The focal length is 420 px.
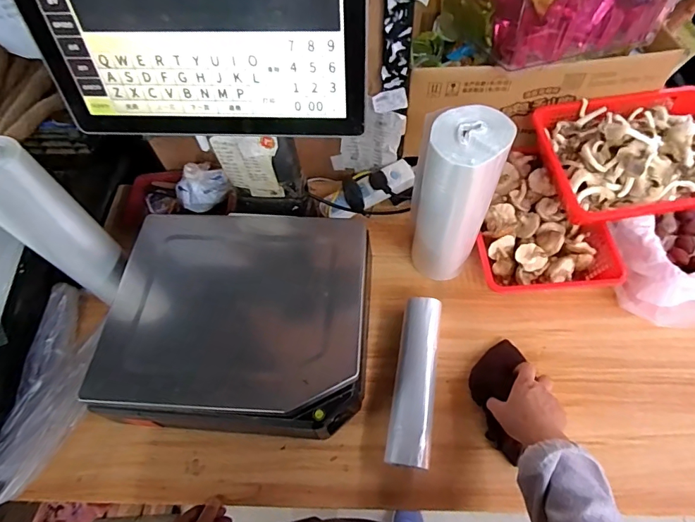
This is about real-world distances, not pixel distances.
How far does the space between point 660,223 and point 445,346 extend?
448 millimetres

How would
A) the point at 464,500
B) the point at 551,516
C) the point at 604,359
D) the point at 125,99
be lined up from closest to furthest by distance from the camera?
the point at 551,516, the point at 125,99, the point at 464,500, the point at 604,359

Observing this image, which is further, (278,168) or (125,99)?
(278,168)

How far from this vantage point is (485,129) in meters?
0.519

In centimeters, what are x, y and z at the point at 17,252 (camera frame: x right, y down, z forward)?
(-51.2, -1.4, 64.8)

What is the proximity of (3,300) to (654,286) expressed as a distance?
0.992m

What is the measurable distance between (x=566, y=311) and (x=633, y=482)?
10.03 inches

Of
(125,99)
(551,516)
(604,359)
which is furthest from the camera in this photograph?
(604,359)

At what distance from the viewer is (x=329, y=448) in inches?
24.74

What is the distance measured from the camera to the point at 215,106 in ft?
1.572

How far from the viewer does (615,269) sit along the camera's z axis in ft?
2.267

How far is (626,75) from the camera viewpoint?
686mm

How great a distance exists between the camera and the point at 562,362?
66.4 cm

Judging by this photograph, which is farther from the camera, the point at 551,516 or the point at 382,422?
the point at 382,422

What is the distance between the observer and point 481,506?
1.910 ft

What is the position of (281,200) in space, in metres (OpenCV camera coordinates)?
(-0.116, -0.106, 0.733)

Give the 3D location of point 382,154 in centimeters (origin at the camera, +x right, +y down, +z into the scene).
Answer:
(6.8, -20.8, 81.4)

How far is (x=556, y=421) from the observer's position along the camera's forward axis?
54.4 cm

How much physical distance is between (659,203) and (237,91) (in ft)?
2.057

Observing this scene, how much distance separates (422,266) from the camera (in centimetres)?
74.0

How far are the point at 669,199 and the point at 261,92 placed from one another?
0.609 meters

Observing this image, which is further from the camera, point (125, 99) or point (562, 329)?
point (562, 329)

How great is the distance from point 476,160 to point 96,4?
16.95 inches
